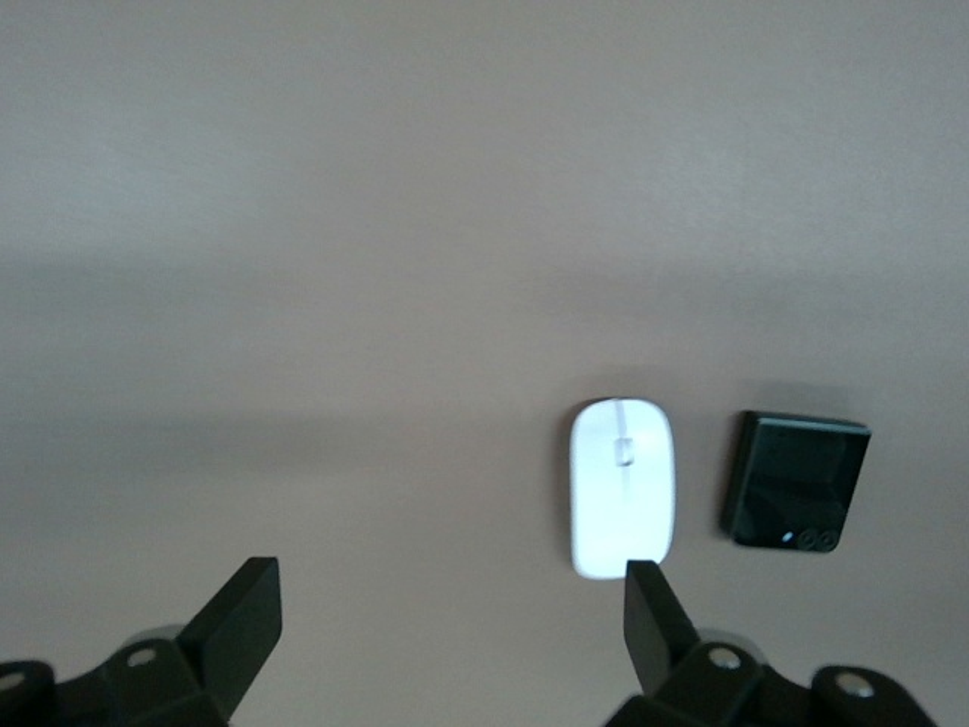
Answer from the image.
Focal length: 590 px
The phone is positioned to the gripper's right.
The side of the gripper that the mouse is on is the right.
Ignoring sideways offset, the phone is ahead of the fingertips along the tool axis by 18.7 centimeters.
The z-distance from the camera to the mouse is 32.8 centimeters.
